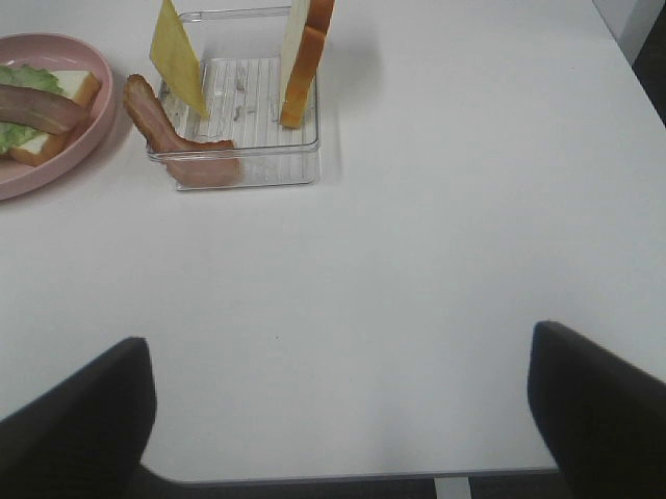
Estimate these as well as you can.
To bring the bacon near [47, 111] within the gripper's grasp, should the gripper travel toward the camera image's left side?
Yes.
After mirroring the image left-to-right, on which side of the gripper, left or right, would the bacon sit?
Right.
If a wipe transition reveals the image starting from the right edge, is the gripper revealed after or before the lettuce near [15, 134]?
Before.
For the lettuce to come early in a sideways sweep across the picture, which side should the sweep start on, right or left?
Left.
